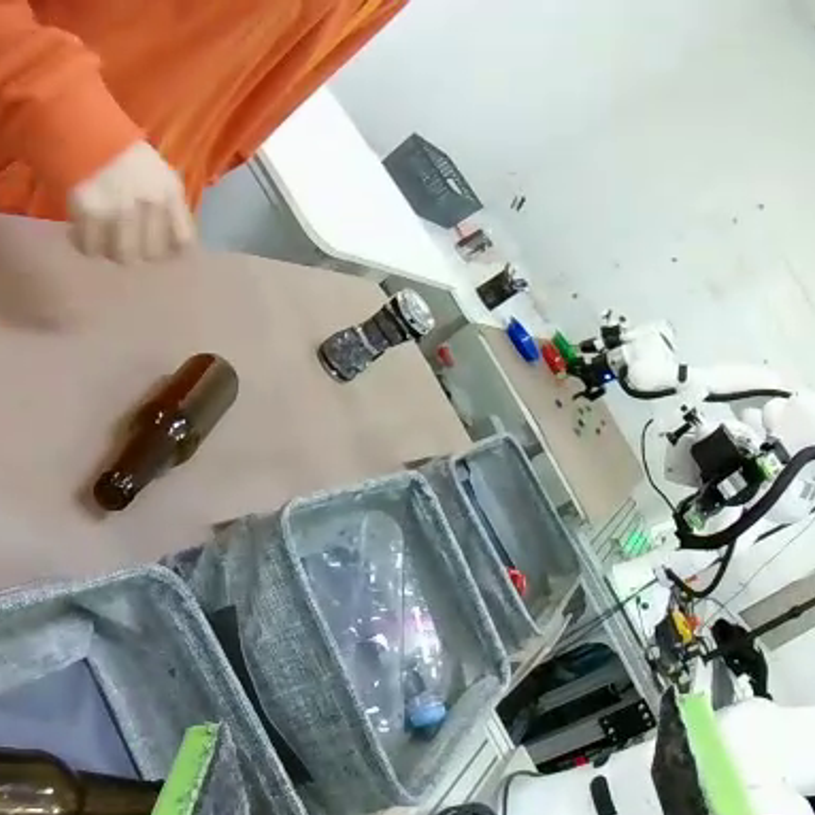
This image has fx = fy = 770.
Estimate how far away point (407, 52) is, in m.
3.01
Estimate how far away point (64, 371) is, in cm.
56.0
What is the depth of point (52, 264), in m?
0.61
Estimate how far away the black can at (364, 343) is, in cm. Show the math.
True span ≈ 14.1 cm
Endpoints: (325, 369), (427, 303)
Span in the image = √((427 - 325)² + (369 - 303)²) = 121 px
Depth = focal length · true span / span in the image = 770 · 14.1 / 121 = 89.7 cm
